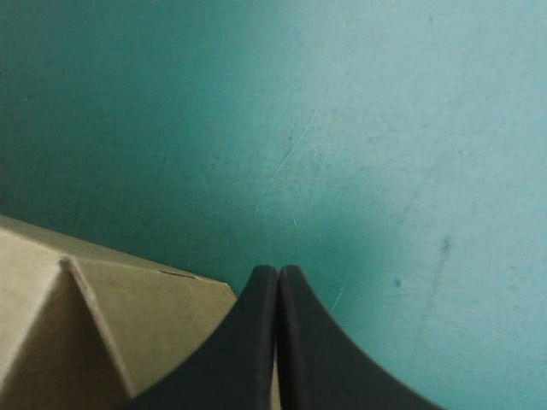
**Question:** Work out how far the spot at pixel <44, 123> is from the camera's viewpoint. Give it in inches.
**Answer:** 12.4 inches.

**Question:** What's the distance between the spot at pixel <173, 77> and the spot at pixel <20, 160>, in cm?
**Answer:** 13.1 centimeters.

